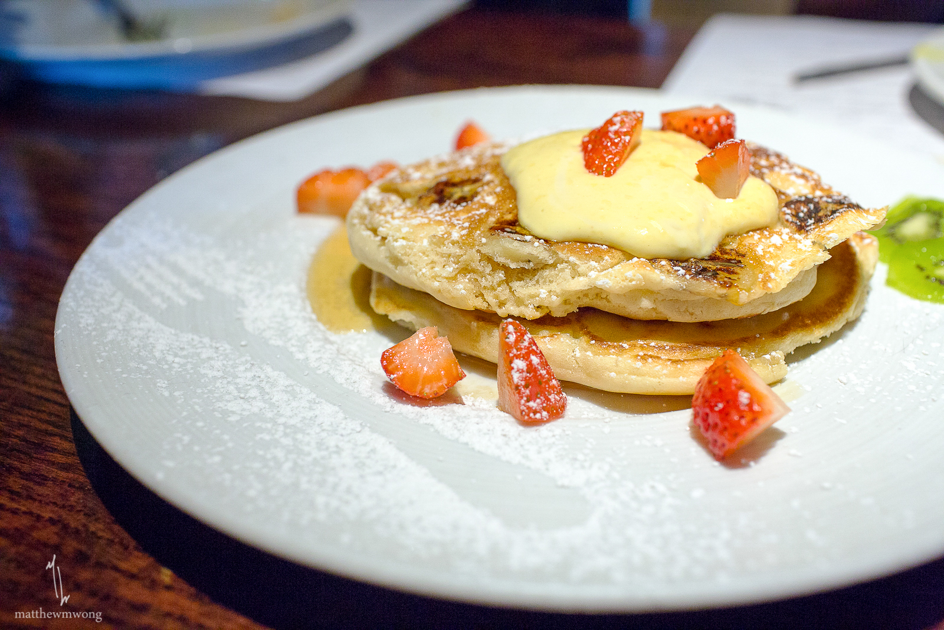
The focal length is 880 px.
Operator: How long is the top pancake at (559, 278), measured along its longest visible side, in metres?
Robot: 0.124
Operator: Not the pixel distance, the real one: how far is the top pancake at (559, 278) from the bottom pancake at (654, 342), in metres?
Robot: 0.026
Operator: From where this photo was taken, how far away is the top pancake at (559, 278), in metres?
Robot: 0.201
